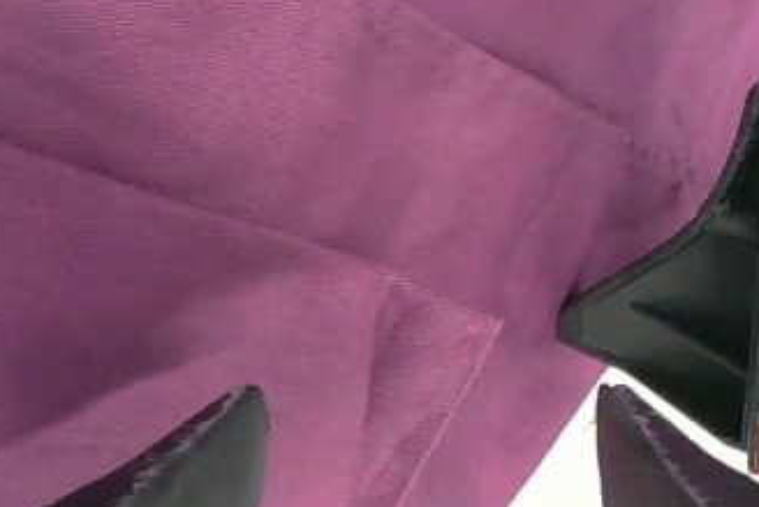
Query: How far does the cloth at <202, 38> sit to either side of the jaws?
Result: left: 0.043 m
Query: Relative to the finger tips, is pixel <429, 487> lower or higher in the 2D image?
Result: lower
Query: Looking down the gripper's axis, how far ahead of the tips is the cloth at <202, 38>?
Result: 0.058 m
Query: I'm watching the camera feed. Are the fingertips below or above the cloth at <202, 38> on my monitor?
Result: below
